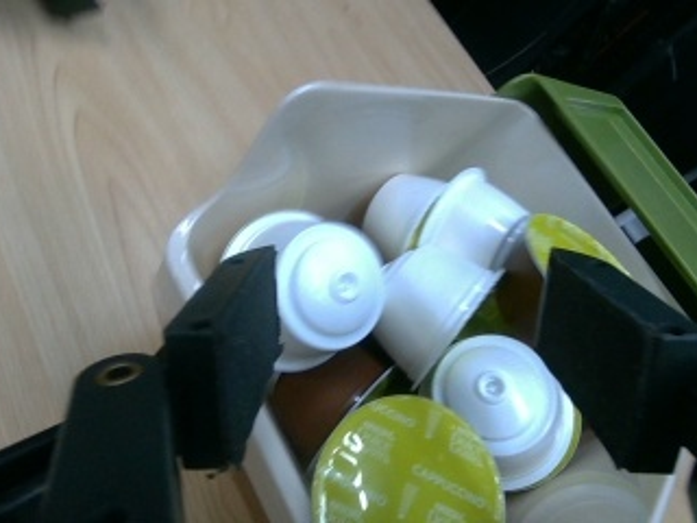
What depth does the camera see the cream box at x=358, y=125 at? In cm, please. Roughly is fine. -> 15
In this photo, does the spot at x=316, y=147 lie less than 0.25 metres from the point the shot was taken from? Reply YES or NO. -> YES
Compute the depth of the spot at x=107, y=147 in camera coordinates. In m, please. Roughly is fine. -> 0.22
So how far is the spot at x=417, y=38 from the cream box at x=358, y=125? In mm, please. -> 417
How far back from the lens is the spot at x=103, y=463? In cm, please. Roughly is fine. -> 5
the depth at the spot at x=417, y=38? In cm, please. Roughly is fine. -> 51
